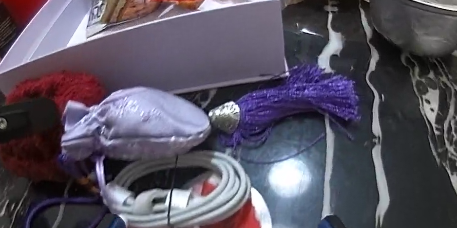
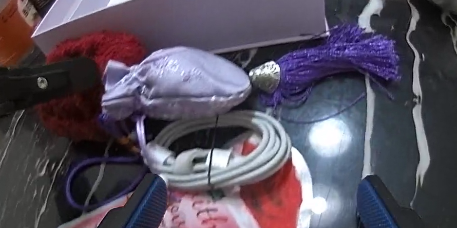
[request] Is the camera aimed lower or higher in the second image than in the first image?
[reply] lower
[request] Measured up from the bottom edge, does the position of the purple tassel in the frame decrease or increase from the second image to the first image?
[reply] decrease
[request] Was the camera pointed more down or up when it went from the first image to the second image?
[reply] down
